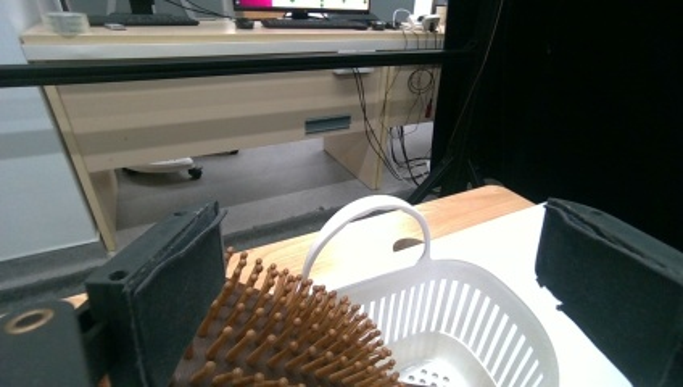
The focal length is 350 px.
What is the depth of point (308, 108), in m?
1.414
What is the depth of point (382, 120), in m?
1.603
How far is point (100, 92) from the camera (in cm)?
105.5
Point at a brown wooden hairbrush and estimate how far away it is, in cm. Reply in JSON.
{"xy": [285, 334], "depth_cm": 10.9}
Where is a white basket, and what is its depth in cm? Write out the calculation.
Position in the image: (466, 337)
Endpoints: (393, 353), (479, 267)
Size in pixels = √((479 − 393)² + (353 − 267)²) = 122 px
Actual size ≈ 9.0 cm
Distance from the camera = focal length × actual size ÷ size in pixels = 350 × 9.0 ÷ 122 = 25.8 cm
